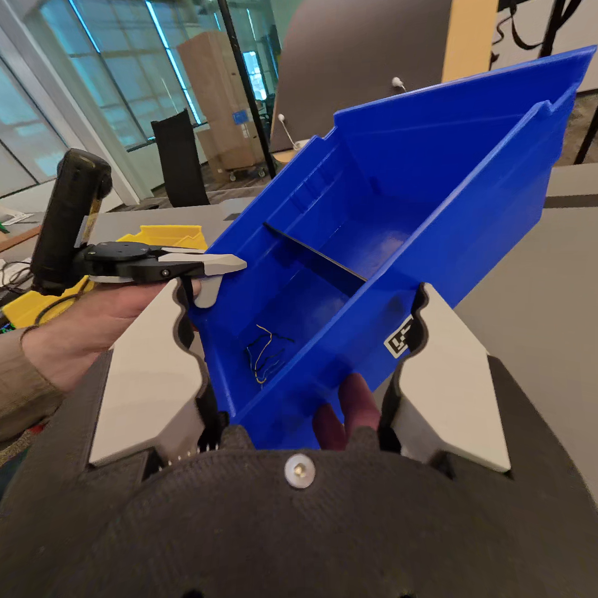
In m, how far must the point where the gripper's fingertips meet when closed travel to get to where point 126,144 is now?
6.067

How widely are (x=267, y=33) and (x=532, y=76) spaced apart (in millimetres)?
6632

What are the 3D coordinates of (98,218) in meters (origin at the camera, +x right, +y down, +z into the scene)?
(-1.053, -0.424, 1.316)

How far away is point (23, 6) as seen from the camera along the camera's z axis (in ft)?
10.060

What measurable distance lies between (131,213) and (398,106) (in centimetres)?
135.4

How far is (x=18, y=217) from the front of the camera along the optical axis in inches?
67.95

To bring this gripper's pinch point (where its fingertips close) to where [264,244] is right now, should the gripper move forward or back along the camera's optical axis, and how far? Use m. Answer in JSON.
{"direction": "forward", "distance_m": 0.146}

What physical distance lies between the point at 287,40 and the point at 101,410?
67.5 centimetres

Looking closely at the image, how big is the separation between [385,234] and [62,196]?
0.292m

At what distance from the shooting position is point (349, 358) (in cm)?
14.1

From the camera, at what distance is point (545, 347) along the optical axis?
252 mm

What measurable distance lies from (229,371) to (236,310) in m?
0.090

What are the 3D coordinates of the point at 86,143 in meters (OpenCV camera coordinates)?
(-3.490, -2.545, 4.113)

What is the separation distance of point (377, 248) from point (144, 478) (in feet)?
0.867

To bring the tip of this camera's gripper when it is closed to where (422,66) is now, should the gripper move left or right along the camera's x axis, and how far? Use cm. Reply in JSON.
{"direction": "right", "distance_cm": 17.8}

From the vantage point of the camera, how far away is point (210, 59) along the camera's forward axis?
3015 mm

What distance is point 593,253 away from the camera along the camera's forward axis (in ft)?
1.068

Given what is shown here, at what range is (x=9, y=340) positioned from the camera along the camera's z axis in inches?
8.09

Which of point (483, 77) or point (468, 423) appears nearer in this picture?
point (468, 423)

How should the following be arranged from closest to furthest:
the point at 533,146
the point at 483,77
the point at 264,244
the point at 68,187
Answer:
1. the point at 533,146
2. the point at 483,77
3. the point at 68,187
4. the point at 264,244

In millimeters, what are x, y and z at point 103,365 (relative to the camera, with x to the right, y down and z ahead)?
(-60, 20, 77)

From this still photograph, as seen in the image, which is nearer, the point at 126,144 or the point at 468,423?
the point at 468,423

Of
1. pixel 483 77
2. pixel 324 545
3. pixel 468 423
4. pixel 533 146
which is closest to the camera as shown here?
pixel 324 545

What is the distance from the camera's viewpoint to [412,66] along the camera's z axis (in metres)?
0.370

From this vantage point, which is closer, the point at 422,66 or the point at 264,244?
the point at 264,244

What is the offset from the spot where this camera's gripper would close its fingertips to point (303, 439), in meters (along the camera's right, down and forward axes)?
(0.002, 0.101, 0.002)

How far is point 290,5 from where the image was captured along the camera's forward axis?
4174 mm
